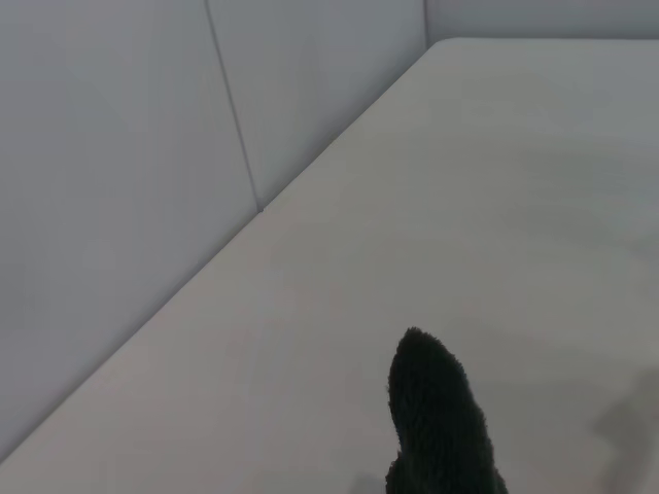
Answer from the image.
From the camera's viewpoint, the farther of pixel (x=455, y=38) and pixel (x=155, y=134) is pixel (x=455, y=38).
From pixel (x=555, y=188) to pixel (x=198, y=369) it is 28 cm.
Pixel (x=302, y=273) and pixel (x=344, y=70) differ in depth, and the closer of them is pixel (x=302, y=273).
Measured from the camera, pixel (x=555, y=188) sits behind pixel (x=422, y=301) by 8 cm.
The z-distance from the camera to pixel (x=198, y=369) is 35 cm.
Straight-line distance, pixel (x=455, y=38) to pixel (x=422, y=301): 48 cm.
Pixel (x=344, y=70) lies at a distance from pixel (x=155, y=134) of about 26 cm.
